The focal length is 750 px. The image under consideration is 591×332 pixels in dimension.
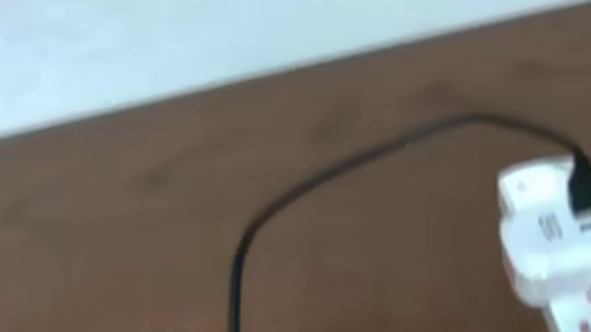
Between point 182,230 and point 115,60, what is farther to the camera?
point 115,60

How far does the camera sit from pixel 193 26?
0.62 metres

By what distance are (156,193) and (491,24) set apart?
11.97 inches

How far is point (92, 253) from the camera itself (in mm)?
531

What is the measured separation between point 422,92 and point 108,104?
268 mm

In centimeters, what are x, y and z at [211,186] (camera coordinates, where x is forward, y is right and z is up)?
(55.2, -5.8, -1.6)

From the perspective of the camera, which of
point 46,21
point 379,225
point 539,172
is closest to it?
point 539,172

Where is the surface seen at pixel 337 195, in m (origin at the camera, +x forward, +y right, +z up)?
(0.511, 0.030, -0.021)

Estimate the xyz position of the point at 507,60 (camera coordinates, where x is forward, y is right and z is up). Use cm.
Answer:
(57.7, 16.8, 8.3)

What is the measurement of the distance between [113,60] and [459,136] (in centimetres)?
29.0

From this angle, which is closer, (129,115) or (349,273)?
(349,273)

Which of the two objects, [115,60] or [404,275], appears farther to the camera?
[115,60]

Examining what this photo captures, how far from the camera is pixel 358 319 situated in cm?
42.8

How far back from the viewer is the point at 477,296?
0.42 metres

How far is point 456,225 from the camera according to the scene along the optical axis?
46.3 centimetres

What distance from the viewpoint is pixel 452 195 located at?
48.3 cm

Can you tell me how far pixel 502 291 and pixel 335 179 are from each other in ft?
0.51

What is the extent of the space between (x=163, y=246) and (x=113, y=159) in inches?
4.70

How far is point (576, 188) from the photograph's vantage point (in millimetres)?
359

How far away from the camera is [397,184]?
0.50 metres

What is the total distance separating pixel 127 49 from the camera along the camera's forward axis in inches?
24.72

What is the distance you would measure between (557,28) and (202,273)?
34.4 centimetres

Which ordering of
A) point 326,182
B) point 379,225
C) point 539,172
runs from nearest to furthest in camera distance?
1. point 539,172
2. point 379,225
3. point 326,182
